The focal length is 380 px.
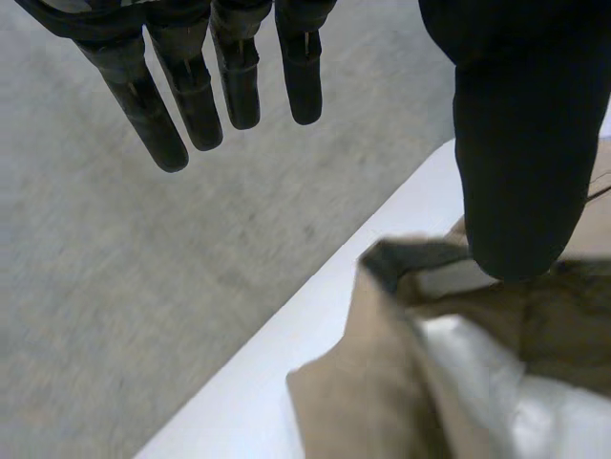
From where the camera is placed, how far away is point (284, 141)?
0.747 meters

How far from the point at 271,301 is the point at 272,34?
53.3 centimetres

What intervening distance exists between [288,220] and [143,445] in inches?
17.84

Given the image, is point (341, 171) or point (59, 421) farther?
point (341, 171)

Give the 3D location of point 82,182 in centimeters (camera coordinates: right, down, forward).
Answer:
(-35.4, -8.0, 58.9)

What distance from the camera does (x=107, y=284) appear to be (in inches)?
23.35

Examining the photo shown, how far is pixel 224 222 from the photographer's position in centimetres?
68.4

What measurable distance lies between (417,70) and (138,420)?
3.105 feet

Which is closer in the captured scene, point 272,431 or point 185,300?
point 272,431

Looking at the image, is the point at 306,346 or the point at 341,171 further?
the point at 341,171

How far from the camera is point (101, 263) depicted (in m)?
0.592

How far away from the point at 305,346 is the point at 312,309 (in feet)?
0.301

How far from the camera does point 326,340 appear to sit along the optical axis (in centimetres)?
53.4

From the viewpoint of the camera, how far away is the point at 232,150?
699mm

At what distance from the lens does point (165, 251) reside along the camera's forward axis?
0.636m

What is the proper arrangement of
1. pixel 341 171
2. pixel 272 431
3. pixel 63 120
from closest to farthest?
pixel 272 431 < pixel 63 120 < pixel 341 171

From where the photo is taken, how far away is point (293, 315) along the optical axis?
659 mm

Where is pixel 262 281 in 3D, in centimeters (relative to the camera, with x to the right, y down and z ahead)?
(-8.3, 9.2, 70.6)

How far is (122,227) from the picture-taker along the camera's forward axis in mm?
609

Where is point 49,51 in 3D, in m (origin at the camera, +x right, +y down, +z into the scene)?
(-0.403, -0.284, 0.582)

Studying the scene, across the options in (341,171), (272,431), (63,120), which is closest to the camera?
(272,431)

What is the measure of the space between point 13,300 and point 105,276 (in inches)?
4.78

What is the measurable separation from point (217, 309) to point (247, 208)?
0.191m
